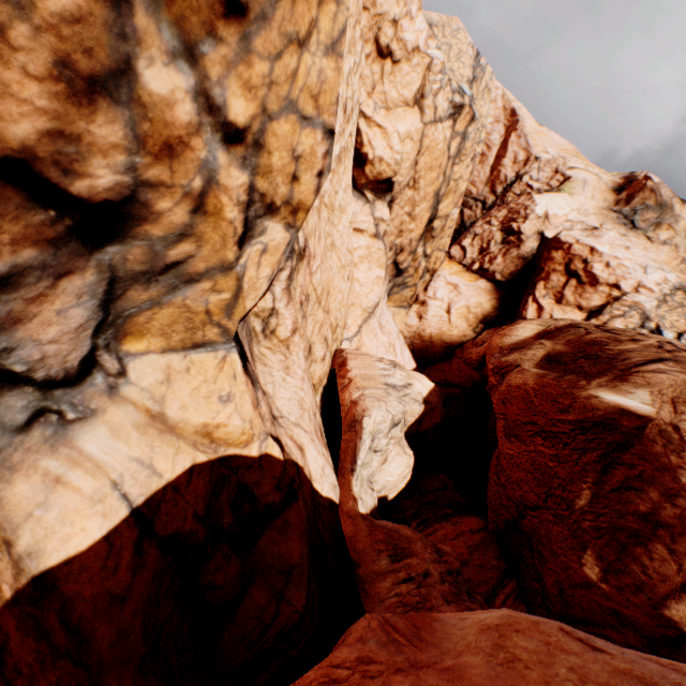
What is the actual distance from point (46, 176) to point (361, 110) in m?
19.0

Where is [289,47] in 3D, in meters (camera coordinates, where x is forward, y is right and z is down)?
(5.55, -0.86, -4.78)

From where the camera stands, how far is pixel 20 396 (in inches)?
244

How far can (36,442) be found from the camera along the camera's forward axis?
6.30m

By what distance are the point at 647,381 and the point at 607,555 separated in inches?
241

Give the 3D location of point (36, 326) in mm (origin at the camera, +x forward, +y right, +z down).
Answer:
(5605, -5001, -272)

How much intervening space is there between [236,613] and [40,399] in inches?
257

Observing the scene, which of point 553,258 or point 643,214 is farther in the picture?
point 643,214

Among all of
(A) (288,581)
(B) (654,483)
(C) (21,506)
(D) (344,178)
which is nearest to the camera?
(C) (21,506)

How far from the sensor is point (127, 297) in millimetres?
6715

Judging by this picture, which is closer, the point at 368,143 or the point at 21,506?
the point at 21,506

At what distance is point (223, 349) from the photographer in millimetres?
8555

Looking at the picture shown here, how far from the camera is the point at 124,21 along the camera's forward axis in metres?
3.83

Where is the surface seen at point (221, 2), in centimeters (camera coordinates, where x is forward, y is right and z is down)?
(443, -157, -440)

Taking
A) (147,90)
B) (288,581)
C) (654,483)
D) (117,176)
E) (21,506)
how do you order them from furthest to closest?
(654,483), (288,581), (21,506), (117,176), (147,90)

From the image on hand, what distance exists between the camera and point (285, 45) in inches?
215

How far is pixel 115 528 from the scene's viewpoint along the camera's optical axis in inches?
260

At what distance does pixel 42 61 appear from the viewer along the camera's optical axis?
3531mm

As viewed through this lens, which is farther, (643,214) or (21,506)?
(643,214)

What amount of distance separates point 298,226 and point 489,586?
700 inches

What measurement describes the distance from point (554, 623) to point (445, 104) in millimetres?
26279

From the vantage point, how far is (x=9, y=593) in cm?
510

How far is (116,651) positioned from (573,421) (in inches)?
577
